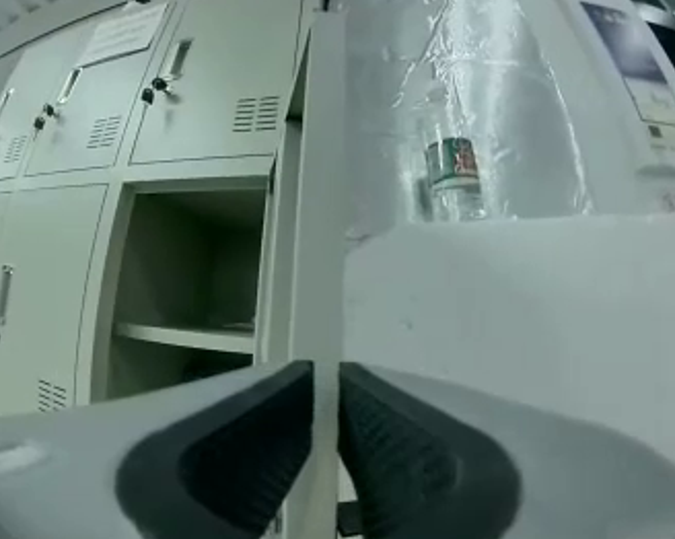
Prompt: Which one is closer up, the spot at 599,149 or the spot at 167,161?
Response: spot at 167,161

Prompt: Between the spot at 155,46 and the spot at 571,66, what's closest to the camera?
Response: spot at 155,46

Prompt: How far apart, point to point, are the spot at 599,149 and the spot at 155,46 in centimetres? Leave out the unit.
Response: 125.2

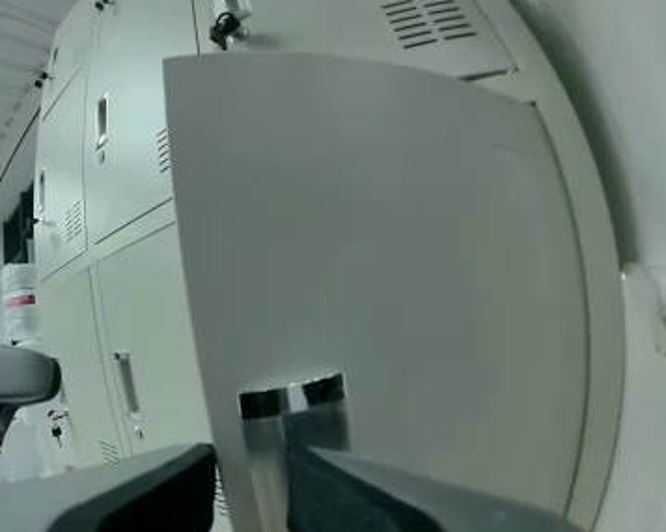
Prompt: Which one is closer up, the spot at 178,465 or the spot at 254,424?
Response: spot at 178,465

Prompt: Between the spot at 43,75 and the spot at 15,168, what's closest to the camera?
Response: spot at 43,75

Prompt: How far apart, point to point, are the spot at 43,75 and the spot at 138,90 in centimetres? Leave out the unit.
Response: 56.7

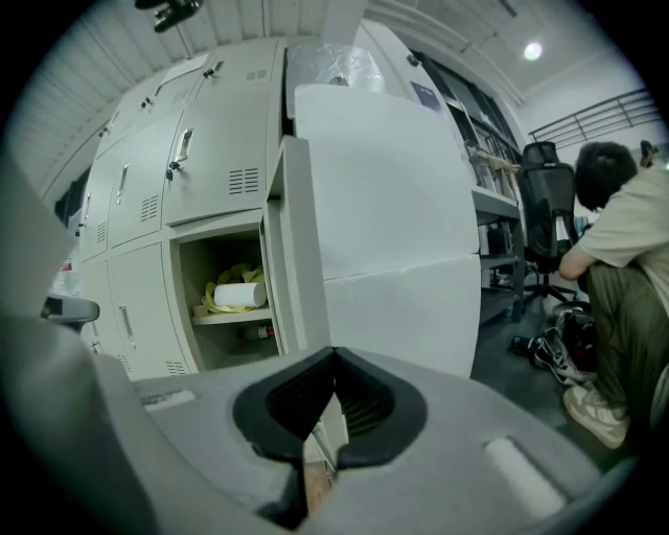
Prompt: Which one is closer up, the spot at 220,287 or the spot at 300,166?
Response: spot at 300,166

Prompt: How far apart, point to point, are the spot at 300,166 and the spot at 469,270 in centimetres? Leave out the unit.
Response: 45.9

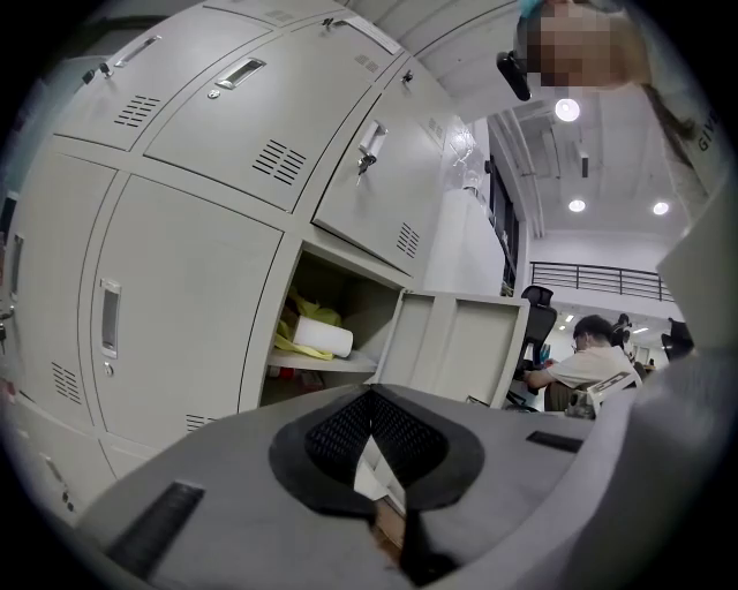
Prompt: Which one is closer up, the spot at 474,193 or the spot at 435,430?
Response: spot at 435,430

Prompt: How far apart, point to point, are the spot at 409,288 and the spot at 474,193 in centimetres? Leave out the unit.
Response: 50.1

